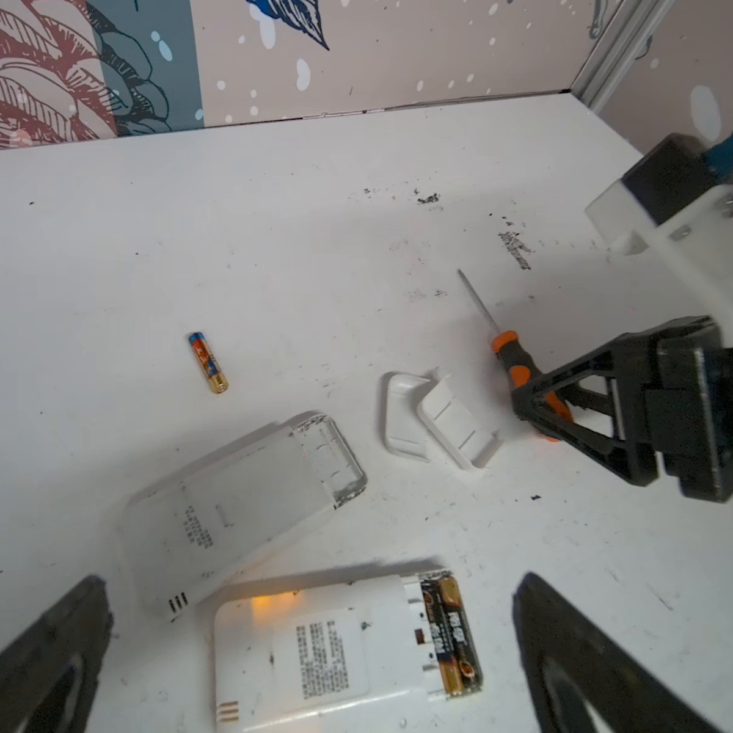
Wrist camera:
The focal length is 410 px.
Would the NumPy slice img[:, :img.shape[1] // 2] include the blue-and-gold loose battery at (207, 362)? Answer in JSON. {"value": "yes"}
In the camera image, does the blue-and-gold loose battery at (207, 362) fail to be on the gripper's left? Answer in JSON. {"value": "no"}
